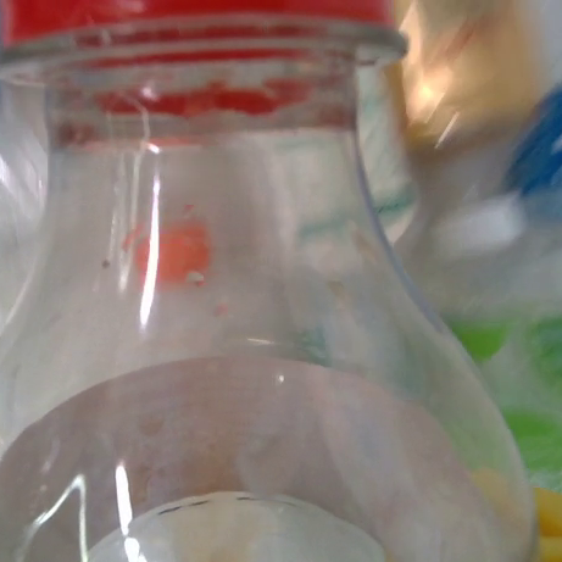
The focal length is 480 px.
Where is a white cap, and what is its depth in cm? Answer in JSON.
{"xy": [484, 226], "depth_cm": 18.5}
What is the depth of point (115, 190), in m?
0.15
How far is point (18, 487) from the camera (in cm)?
7.5
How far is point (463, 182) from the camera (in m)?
0.19
